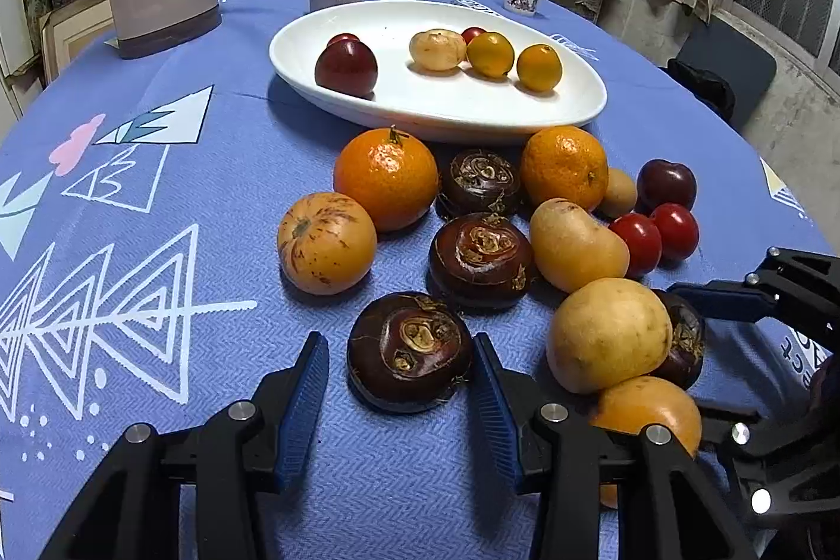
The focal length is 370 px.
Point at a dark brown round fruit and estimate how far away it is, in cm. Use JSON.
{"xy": [409, 347], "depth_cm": 10.7}
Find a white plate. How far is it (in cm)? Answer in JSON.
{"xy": [462, 106], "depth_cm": 23.1}
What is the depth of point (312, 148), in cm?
20.1
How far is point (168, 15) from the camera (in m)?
0.312
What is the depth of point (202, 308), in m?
0.132
